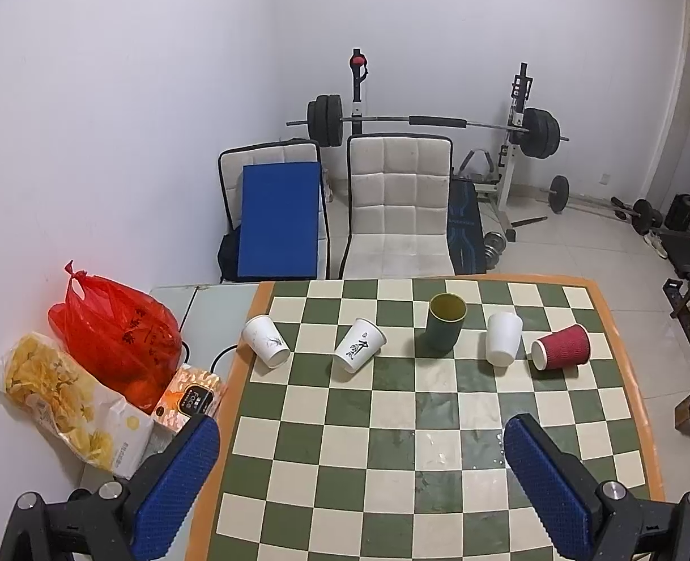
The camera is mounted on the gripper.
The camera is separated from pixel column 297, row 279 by 1.223 meters.
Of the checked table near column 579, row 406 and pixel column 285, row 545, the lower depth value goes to pixel column 285, row 545.
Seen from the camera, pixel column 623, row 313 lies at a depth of 1.568 meters.
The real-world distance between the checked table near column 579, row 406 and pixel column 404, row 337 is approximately 0.392 meters.
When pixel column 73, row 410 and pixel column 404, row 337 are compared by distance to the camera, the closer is pixel column 73, row 410.
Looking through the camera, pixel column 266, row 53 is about 1.640 meters away.
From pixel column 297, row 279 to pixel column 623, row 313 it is 1.860 meters.
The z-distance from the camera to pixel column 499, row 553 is 0.367 meters.
